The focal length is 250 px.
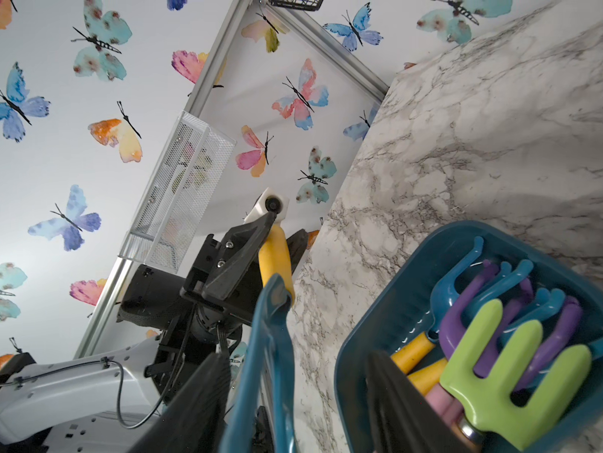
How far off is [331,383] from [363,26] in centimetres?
64.9

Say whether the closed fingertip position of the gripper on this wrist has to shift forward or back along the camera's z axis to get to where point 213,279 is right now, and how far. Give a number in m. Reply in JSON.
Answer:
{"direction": "forward", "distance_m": 0.105}

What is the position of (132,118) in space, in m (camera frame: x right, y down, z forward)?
(-0.386, -0.228, 0.556)

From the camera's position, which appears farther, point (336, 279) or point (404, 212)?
point (336, 279)

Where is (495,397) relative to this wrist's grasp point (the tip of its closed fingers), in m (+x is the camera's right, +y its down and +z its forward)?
(0.161, 0.080, 0.119)

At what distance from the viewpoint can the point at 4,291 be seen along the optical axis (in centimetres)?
53.7

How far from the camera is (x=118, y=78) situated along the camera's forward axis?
0.533 metres

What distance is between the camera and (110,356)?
293mm

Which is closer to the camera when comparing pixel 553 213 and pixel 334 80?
pixel 553 213

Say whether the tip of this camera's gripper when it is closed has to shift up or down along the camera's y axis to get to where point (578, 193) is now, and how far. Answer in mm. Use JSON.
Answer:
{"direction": "up", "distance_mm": 79}

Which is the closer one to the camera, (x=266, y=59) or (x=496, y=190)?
(x=496, y=190)

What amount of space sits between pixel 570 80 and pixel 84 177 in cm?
82.9

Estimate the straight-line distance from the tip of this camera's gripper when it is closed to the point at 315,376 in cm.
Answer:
41.2

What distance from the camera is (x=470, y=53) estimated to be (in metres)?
0.436

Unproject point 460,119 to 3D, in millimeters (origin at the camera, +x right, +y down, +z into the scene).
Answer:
(241, -152, 397)

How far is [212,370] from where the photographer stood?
8.0 cm

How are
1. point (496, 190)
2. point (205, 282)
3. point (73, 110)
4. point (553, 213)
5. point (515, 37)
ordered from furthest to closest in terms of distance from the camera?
point (73, 110), point (515, 37), point (496, 190), point (553, 213), point (205, 282)

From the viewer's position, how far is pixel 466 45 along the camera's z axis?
45.3 cm

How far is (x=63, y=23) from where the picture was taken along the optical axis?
1.592 ft

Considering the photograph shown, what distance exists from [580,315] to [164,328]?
1.149 feet

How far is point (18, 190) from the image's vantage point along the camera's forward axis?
519mm

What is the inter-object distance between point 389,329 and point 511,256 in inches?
6.08

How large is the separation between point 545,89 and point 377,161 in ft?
0.890

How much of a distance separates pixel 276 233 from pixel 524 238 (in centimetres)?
25.4

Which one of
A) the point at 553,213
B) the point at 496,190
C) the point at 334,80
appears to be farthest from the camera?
the point at 334,80

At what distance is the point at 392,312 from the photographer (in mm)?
316

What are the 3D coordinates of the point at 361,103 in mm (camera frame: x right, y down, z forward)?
(164, -313, 697)
